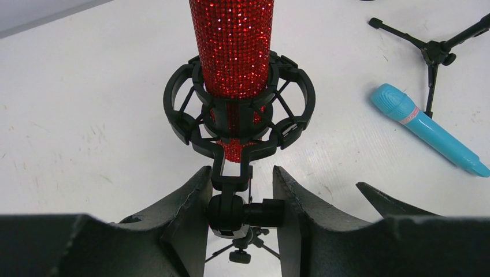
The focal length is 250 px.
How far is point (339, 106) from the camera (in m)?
0.449
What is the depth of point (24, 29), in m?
0.467
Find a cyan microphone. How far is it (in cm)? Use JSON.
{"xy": [392, 101], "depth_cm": 40.9}
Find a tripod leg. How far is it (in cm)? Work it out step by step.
Pixel: (377, 24)
Opposite edges: (370, 20), (423, 46)
Apparent size = sqrt((423 - 370)**2 + (46 - 20)**2) = 59 px
Physical size ~ 10.4 cm
Depth = focal length * physical size / apparent size = 250 * 10.4 / 59 = 44.1 cm
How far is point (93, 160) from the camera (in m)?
0.439
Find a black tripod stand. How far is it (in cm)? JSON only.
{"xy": [434, 49], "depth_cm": 42.4}
